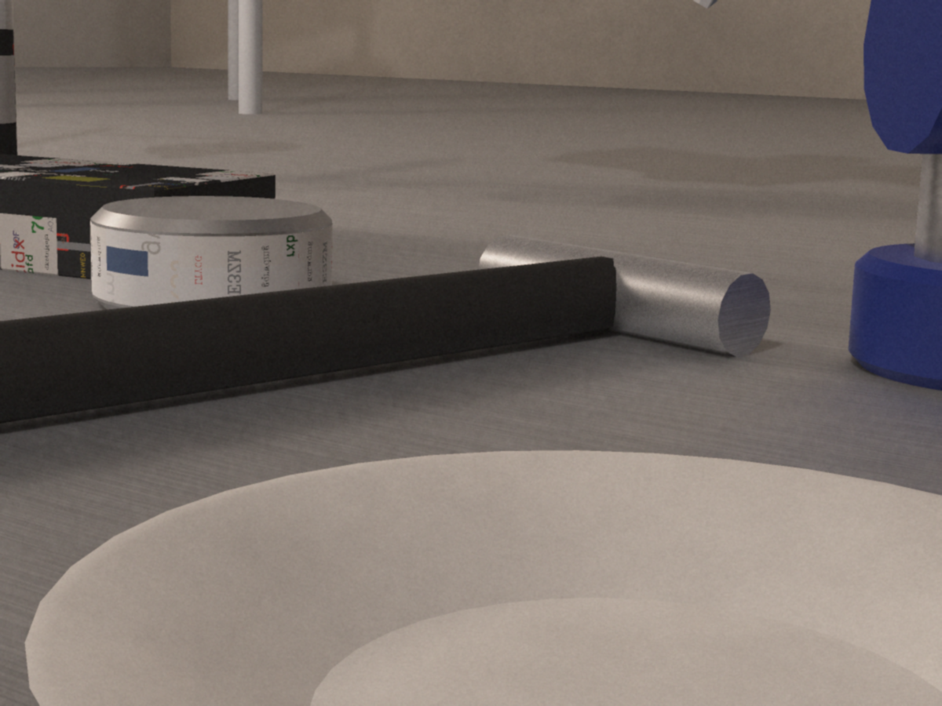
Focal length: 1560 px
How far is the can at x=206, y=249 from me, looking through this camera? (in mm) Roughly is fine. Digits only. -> 516
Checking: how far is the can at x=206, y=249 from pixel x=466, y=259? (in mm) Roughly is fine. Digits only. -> 198
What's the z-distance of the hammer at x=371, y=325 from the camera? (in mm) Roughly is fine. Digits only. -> 445
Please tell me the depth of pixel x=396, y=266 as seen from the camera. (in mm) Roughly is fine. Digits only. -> 667
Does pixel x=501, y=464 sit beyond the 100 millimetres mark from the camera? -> Yes
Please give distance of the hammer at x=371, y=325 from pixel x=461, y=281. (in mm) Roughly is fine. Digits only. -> 41
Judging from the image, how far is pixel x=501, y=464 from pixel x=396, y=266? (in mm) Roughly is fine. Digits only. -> 383
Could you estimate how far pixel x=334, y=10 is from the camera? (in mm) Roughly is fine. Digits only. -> 3680
